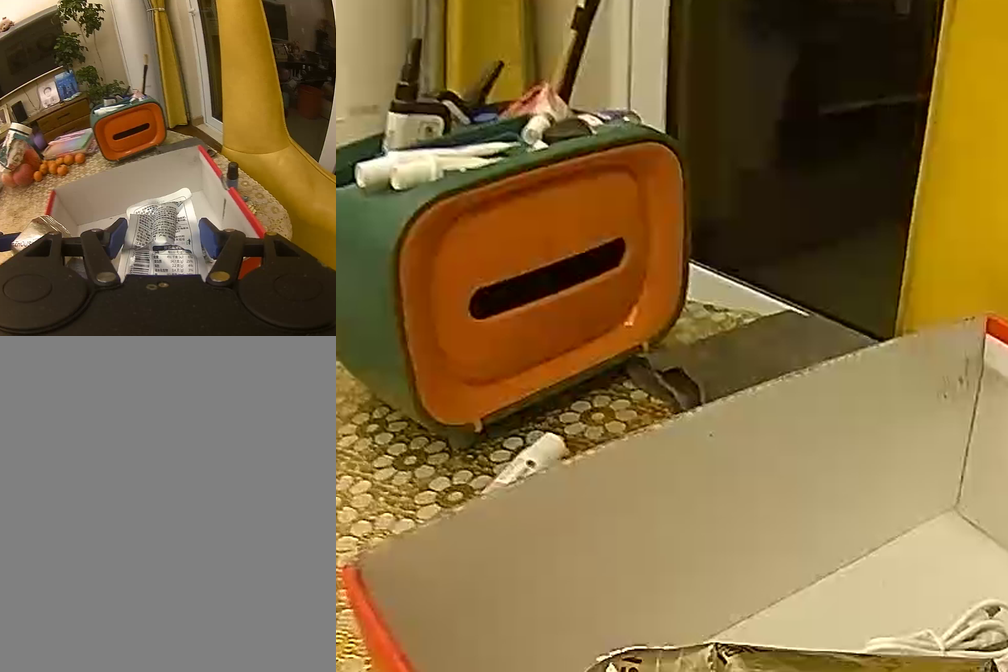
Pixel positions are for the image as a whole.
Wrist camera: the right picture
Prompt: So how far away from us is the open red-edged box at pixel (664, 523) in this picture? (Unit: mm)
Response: ~321 mm

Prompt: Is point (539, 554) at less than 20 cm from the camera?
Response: No

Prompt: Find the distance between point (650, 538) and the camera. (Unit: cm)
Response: ~32.1 cm

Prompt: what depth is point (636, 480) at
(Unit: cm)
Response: ~30.7 cm

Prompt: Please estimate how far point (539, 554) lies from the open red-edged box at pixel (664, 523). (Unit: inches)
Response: ~2.0 in

